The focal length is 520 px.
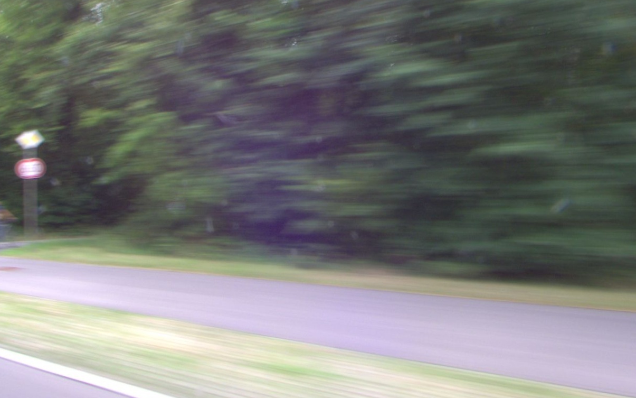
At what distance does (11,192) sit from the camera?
2461 centimetres

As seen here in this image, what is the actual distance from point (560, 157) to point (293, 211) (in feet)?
19.5

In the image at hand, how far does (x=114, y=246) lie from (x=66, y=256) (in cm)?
160

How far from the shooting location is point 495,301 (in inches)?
316

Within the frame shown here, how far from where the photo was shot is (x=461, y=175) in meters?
9.59

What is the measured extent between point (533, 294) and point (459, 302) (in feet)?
4.46

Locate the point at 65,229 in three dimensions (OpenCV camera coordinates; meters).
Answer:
(-13.23, 1.53, 26.20)

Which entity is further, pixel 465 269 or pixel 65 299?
pixel 465 269

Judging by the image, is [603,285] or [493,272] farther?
[493,272]

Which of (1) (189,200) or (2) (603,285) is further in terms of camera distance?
(1) (189,200)

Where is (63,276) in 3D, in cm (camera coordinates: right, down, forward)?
(-551, 161, 1081)

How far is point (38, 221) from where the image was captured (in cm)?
2993

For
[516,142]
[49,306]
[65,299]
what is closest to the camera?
[49,306]

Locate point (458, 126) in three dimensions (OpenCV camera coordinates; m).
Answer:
(2.39, -1.19, 9.13)

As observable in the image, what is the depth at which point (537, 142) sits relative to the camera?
862 cm

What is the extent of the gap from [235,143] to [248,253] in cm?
314

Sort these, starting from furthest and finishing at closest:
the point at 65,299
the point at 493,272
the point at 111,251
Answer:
the point at 111,251 → the point at 493,272 → the point at 65,299

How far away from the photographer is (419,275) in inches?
396

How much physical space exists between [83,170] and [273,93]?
20726 millimetres

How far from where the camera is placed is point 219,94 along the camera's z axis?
13.1 meters

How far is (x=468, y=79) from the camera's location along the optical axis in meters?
9.34

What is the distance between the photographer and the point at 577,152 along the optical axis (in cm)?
854

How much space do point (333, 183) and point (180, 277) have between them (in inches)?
142
